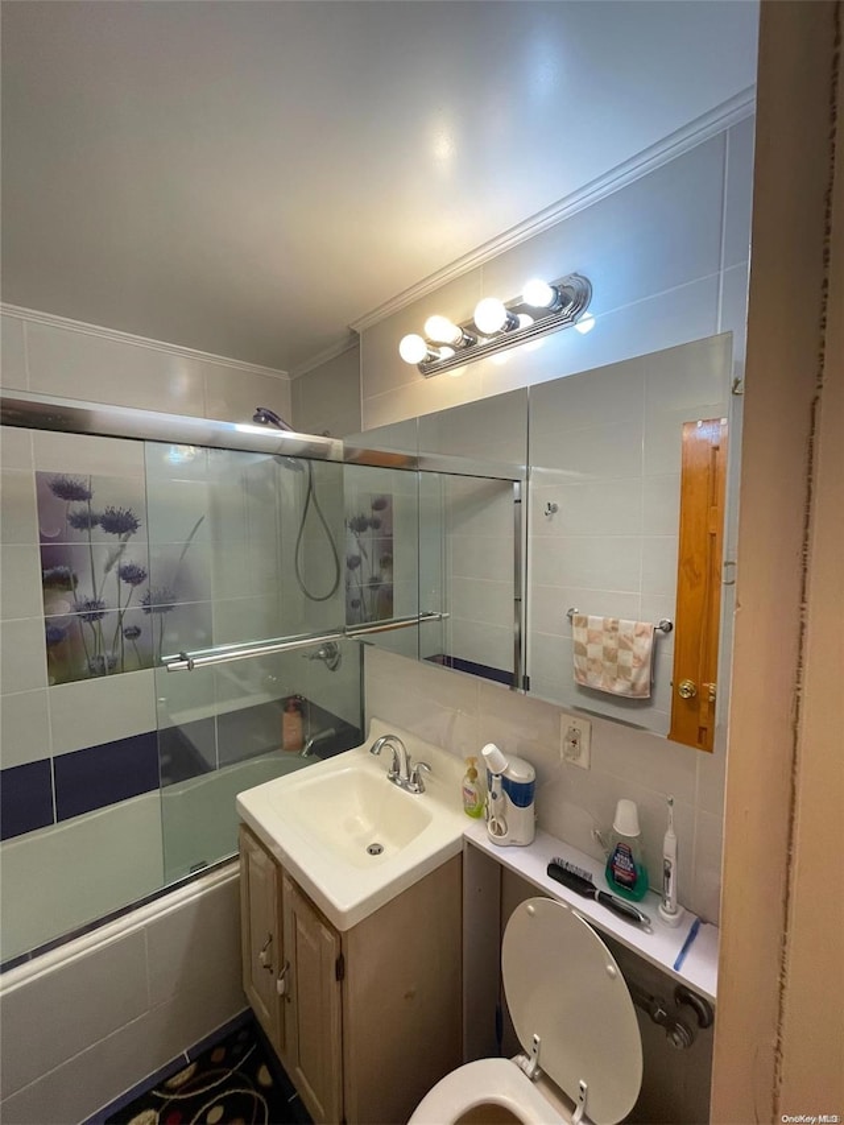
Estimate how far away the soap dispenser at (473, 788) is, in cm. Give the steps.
Opposite edges: (470, 757), (475, 819)
Physical span across the line of sight ≈ 18.0 cm
Span in the image = sqrt((475 - 470)^2 + (819 - 757)^2) = 62 px
Focal length ≈ 440 px
Depth = focal length * physical span / span in the image = 440 * 18.0 / 62 = 127.7 cm
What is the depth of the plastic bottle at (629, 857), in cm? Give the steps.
Opposite edges: (621, 799), (637, 902)
Physical span across the line of sight ≈ 23.0 cm
Span in the image = sqrt((637 - 621)^2 + (902 - 799)^2) = 104 px
Depth = focal length * physical span / span in the image = 440 * 23.0 / 104 = 97.3 cm
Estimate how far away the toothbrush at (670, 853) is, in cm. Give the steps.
Opposite edges: (670, 798), (670, 923)
Physical span across the line of sight ≈ 25.6 cm
Span in the image = 923 - 798 = 125 px
Depth = focal length * physical span / span in the image = 440 * 25.6 / 125 = 90.1 cm
